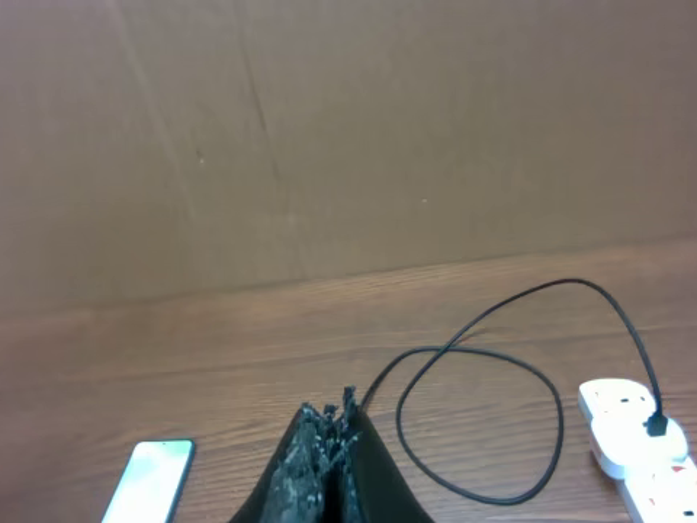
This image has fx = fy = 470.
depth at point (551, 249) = 70 centimeters
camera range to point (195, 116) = 60 centimeters
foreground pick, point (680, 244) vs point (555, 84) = Point (555, 84)
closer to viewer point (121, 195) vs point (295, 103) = Point (295, 103)
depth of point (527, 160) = 62 centimeters
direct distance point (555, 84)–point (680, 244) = 30 centimeters
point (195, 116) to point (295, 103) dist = 13 centimeters
